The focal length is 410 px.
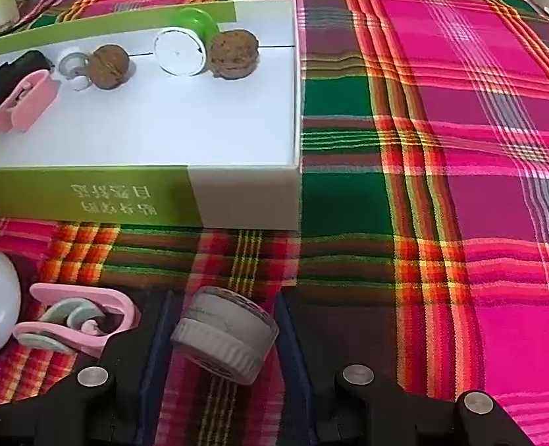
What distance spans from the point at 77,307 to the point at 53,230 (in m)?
0.053

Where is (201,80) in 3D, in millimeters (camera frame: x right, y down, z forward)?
(-42, -84, 225)

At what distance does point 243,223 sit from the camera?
156 millimetres

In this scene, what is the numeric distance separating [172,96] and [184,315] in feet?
0.486

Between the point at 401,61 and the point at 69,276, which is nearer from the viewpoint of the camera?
the point at 69,276

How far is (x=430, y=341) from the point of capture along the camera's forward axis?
128mm

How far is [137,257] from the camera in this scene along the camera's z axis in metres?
0.154

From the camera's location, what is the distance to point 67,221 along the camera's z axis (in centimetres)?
16.4

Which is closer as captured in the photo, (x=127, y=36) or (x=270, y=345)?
(x=270, y=345)

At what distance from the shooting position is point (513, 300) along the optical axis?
134 mm

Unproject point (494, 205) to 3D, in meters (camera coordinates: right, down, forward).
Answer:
(0.099, -0.006, 0.162)

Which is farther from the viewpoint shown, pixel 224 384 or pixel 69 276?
pixel 69 276

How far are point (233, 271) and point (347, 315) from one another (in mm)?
45

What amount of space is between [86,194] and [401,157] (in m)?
0.139

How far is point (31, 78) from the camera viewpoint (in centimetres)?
21.7

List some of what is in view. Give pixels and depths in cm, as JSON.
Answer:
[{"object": "grey ribbed cap", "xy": [226, 335], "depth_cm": 10.3}, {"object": "white floor", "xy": [157, 124], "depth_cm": 20.3}]

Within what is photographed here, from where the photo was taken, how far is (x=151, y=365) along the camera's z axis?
0.083 meters

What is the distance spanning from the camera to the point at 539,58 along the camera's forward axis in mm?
242
